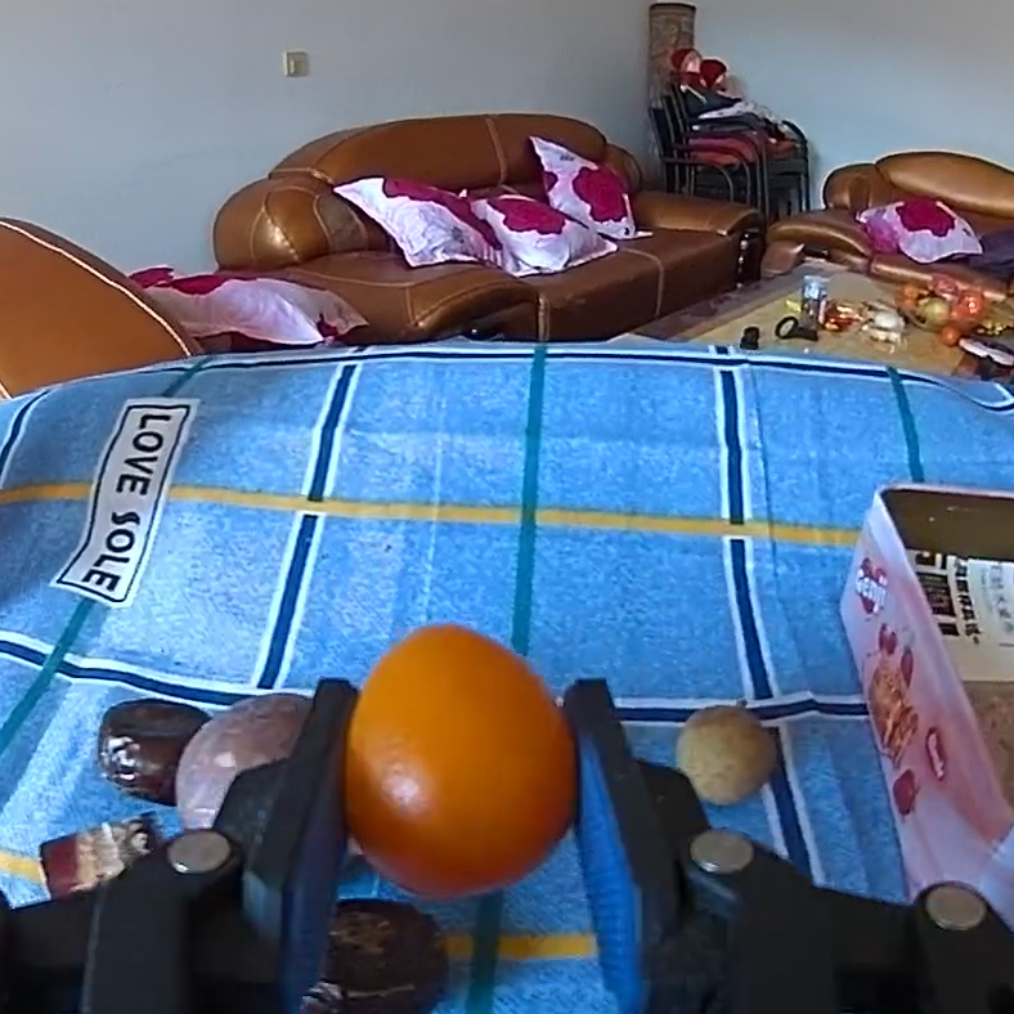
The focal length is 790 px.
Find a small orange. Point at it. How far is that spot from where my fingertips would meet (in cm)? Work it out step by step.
Where the fingertips would meet: pixel (458, 709), depth ≈ 13.1 cm
Small orange: pixel (457, 741), depth ≈ 9.4 cm
Ahead = object depth − fingertip depth = 9.4 − 13.1 = -3.7 cm
Right of the fingertips ≈ 0.0 cm
Down from the fingertips ≈ -0.5 cm
Total distance = √(ahead² + right² + down²) = √((-3.7)² + 0.0² + (-0.5)²) = 3.7 cm
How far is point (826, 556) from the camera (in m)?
0.273
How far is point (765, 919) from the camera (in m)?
0.064
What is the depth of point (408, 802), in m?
0.091
